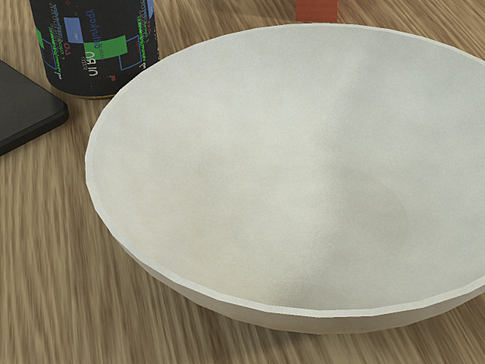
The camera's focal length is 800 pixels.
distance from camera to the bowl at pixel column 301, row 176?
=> Close to 38.3cm.
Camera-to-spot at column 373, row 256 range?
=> Approximately 34.0cm.
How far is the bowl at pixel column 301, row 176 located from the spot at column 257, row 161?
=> Roughly 2.4cm in a straight line.
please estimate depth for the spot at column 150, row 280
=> Looks like 33.9cm.
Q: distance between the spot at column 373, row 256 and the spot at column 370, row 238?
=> Somewhere around 1.1cm.
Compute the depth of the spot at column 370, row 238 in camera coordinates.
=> Approximately 34.8cm.
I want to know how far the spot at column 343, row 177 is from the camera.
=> The spot at column 343, row 177 sits about 38.1cm away.
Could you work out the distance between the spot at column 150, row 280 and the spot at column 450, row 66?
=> About 17.4cm, straight-line.
